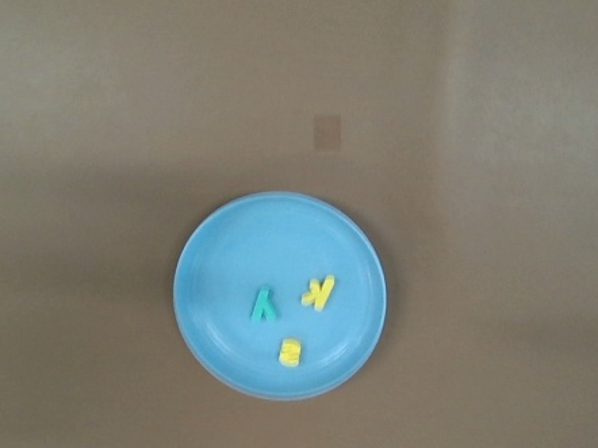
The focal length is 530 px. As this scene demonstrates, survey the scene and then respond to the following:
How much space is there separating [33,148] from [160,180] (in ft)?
0.432

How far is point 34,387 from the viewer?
0.541 metres

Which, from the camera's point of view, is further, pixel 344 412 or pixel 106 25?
pixel 344 412

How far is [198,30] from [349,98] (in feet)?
0.481

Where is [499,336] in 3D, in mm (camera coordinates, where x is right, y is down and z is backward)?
(186, 105, -496)

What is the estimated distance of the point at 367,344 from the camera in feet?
1.601

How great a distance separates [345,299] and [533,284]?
16.9cm

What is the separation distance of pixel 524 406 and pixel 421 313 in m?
0.136

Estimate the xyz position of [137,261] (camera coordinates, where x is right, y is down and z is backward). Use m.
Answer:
(-0.161, 0.038, -0.509)

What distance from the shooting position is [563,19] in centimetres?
45.1

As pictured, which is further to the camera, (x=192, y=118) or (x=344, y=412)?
(x=344, y=412)

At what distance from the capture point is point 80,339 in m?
0.527

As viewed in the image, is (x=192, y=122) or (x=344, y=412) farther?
(x=344, y=412)

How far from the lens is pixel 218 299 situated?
0.503m

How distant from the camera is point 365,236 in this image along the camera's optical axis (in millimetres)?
489

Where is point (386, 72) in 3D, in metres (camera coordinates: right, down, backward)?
(0.074, -0.129, -0.466)

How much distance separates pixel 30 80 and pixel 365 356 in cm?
41.0

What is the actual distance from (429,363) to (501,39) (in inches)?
11.49

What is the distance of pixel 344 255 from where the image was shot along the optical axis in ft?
1.595

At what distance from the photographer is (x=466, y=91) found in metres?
0.464

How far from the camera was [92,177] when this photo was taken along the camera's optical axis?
1.636ft
